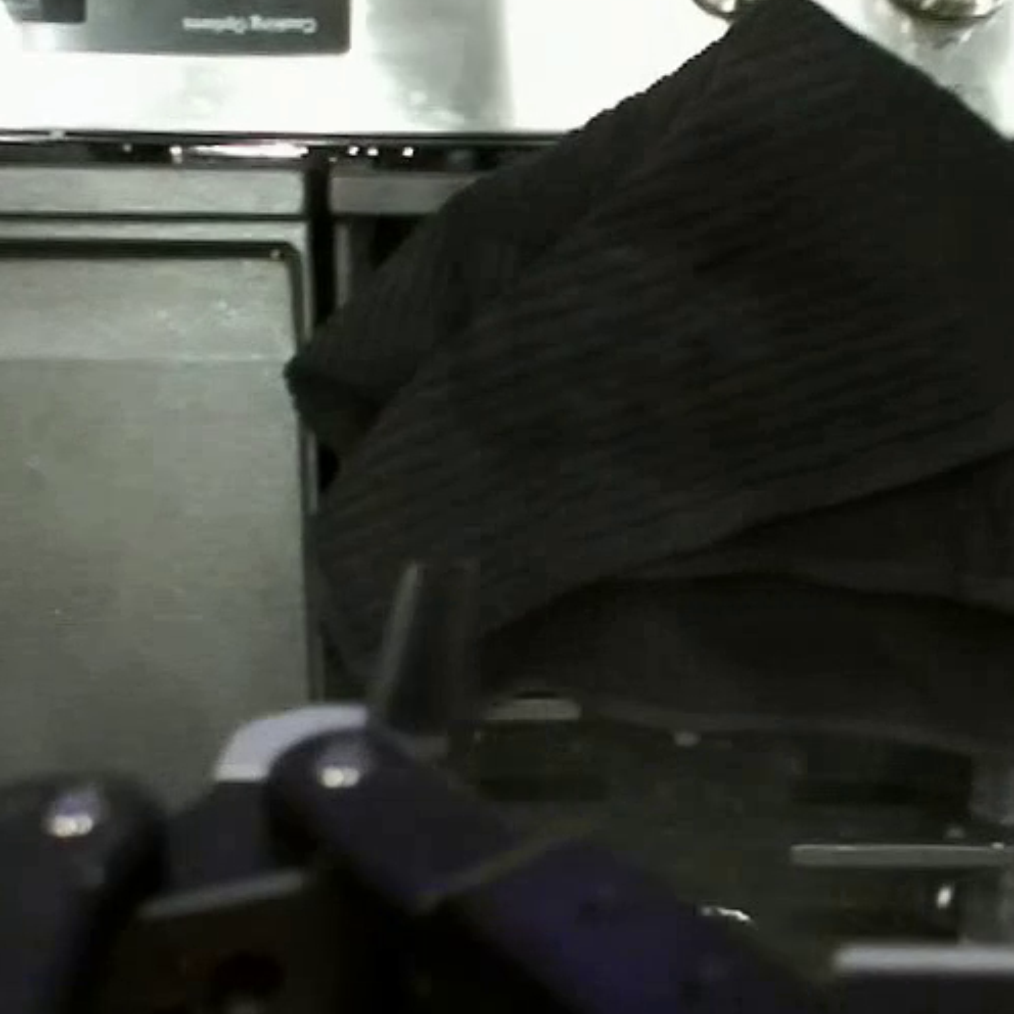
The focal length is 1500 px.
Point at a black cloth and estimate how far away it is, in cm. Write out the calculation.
Location: (743, 379)
Edge pixels: (545, 154), (914, 736)
Apparent span = √((914 - 545)² + (736 - 154)²) = 689 px
Real span ≈ 22.1 cm
Depth = focal length × real span / apparent span = 1500 × 22.1 / 689 = 48.1 cm
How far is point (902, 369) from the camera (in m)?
0.457
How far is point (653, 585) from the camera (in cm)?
48.2
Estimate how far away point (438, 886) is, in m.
0.094
